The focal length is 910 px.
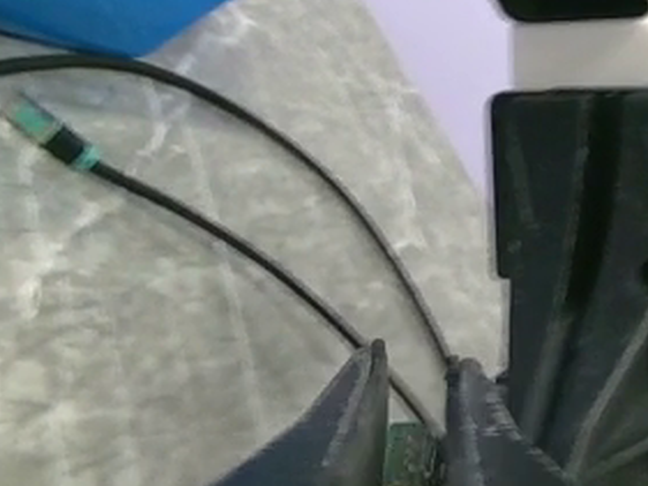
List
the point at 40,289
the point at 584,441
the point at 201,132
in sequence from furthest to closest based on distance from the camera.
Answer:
the point at 201,132 > the point at 40,289 > the point at 584,441

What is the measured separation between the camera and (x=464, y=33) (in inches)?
33.55

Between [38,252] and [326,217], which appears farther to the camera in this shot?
[326,217]

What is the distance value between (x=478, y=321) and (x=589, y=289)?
463 mm

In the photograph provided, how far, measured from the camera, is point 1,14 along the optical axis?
420 millimetres

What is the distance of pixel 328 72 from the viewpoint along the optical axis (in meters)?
0.712

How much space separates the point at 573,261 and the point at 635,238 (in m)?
0.015

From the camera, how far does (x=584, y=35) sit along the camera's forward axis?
0.223 meters

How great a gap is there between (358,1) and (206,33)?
0.318m

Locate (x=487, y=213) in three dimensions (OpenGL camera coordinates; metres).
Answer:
(0.149, 0.027, -0.806)

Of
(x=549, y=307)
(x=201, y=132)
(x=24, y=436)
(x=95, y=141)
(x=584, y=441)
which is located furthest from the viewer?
(x=201, y=132)

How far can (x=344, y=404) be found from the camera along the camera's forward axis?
11.7 cm

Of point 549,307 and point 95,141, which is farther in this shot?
point 95,141

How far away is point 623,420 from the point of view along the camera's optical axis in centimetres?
19.3

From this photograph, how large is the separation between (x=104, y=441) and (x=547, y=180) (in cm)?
20.7

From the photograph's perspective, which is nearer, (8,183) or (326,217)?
(8,183)

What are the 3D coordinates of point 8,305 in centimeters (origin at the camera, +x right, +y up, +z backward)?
(-11.3, -2.3, -34.7)

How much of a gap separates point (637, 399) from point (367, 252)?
15.54 inches

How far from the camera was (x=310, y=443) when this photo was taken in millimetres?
102

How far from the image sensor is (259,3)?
68.6 cm

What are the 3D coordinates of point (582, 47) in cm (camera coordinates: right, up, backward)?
(6.6, 5.0, -22.4)

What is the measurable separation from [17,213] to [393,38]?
0.582 m

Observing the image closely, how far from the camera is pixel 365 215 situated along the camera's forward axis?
0.606m
